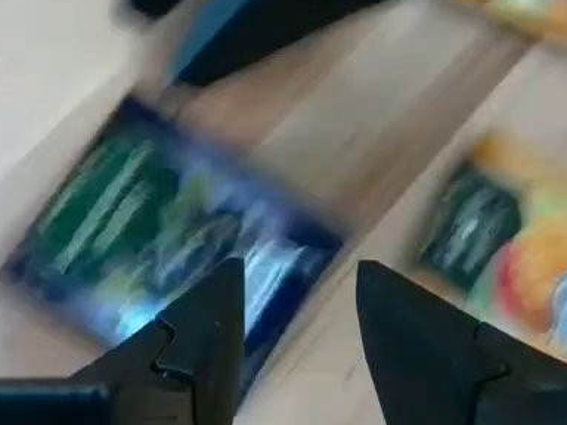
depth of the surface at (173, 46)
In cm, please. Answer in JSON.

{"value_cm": 13.9}

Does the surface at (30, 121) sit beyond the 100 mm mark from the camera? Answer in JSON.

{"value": true}

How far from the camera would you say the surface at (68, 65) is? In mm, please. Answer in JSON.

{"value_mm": 132}

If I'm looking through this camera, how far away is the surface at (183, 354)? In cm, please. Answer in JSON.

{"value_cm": 6.3}

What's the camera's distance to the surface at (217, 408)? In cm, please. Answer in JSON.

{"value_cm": 7.5}

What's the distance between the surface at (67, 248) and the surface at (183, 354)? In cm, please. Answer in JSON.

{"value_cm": 8.2}

